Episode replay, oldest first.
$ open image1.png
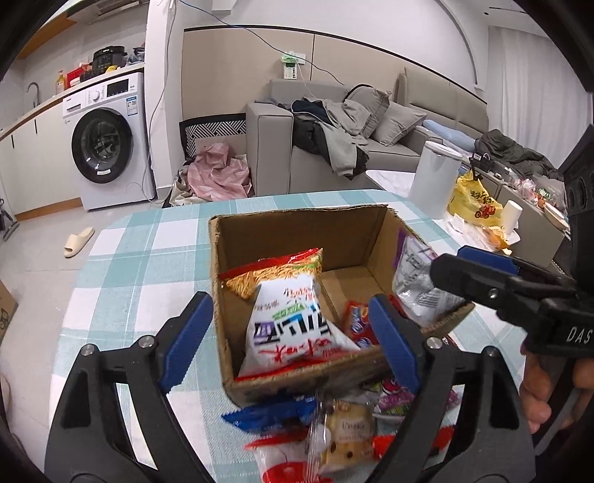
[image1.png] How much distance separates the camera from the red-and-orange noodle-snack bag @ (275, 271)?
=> Around 0.169 meters.
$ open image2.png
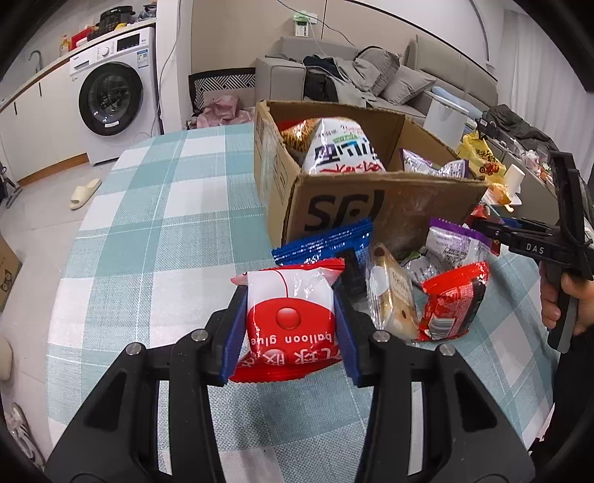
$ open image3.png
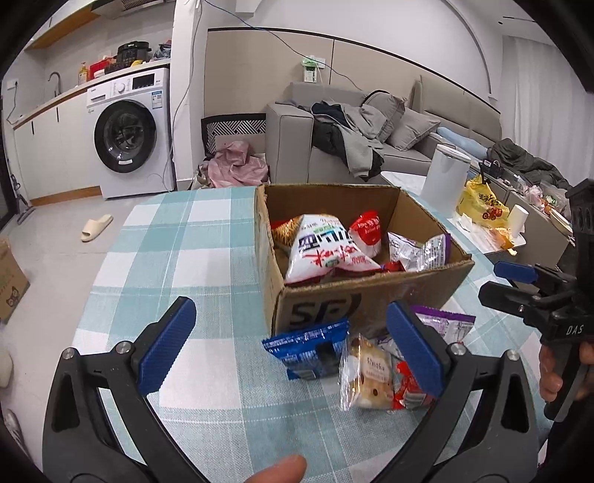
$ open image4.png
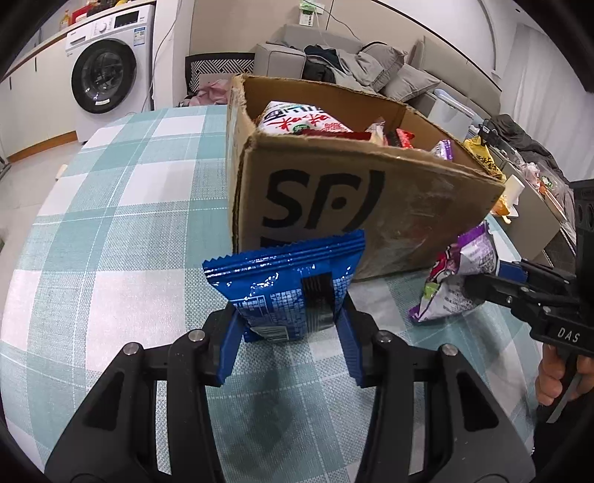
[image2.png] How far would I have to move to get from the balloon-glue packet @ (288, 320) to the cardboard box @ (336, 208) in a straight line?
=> Around 0.088 meters.
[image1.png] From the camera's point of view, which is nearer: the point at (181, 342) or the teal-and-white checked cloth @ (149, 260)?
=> The point at (181, 342).
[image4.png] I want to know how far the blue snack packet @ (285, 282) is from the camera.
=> Around 0.086 meters.
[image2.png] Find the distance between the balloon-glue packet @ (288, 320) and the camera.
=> Around 0.100 meters.
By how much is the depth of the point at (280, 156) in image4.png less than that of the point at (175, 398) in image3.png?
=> 0.092 meters.
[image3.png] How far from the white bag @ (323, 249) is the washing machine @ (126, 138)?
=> Around 1.775 meters.
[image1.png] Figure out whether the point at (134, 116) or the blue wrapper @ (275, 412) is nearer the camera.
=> The blue wrapper @ (275, 412).
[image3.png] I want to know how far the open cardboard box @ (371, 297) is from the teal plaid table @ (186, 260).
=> Around 0.284 meters.
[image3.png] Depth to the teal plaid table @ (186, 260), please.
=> Around 0.338 meters.
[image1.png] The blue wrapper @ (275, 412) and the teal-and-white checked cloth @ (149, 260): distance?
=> Around 0.321 meters.
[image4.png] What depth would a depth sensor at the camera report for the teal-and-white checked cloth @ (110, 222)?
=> Around 0.176 meters.
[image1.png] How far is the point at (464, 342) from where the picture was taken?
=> Around 0.228 meters.
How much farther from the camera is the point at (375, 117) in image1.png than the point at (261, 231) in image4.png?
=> 1.482 meters.
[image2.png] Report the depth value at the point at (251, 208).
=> Around 0.289 meters.
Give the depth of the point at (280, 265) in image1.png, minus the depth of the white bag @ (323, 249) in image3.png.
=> -0.028 meters.
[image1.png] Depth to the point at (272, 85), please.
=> Around 1.640 meters.
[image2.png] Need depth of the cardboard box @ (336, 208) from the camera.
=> Around 0.158 meters.
